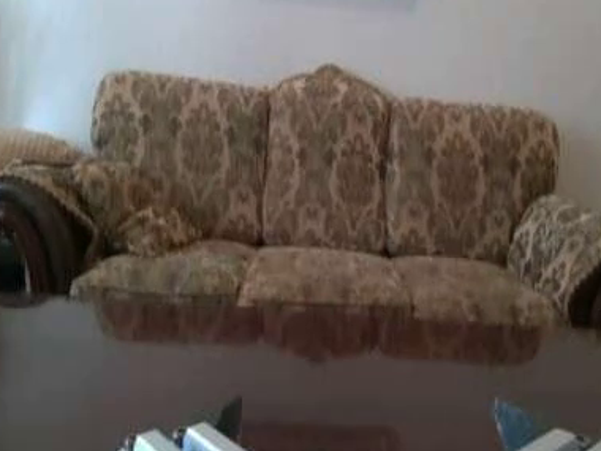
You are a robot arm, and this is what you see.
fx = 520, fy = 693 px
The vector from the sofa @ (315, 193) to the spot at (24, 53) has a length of 5 ft.
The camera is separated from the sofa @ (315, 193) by 7 ft.
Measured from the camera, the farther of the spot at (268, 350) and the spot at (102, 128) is the spot at (102, 128).
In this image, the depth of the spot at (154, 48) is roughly 8 ft.
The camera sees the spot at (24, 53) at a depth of 8 ft.
